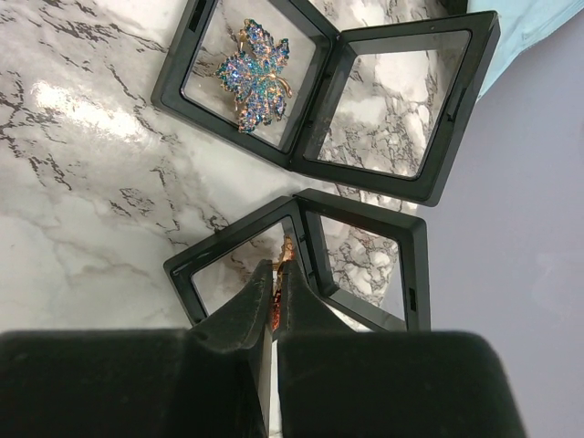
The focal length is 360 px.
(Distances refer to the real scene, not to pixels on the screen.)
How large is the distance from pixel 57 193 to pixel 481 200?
0.945ft

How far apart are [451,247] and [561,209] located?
0.081m

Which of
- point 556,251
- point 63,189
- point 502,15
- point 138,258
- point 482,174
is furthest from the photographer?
point 482,174

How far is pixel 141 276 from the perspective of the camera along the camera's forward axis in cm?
14.5

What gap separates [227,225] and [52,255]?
69 millimetres

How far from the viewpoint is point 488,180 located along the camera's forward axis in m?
0.290

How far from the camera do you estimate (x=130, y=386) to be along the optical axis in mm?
31

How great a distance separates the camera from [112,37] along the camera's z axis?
0.119 m

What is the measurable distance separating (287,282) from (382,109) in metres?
0.145

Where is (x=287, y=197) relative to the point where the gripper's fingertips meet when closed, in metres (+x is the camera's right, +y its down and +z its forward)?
(0.003, -0.031, 0.029)

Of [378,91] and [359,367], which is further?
[378,91]

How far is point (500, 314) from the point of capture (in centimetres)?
26.2

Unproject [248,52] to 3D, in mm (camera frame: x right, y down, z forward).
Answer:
(-17, -64, 136)

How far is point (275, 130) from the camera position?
0.163 meters

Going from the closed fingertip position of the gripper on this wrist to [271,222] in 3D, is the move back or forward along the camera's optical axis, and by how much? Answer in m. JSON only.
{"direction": "forward", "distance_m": 0.021}

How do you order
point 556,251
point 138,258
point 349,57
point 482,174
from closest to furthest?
point 138,258 → point 349,57 → point 556,251 → point 482,174

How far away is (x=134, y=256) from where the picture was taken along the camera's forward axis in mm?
142

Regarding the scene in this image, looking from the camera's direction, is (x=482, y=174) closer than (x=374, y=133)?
No

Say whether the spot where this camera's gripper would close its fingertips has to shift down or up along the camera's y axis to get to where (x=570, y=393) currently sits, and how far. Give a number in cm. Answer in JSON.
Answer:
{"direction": "down", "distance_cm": 9.0}

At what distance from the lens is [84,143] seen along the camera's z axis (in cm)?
12.1

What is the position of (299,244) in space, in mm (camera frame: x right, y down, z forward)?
(3, 12, 184)

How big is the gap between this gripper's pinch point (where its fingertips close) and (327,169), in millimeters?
46

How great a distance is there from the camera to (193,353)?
3.9cm

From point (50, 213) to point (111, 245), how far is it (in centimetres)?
2.4

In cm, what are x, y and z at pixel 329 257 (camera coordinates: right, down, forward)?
(2.2, 2.2, 21.9)

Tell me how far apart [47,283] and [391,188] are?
0.126 meters

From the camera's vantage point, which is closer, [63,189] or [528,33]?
[63,189]
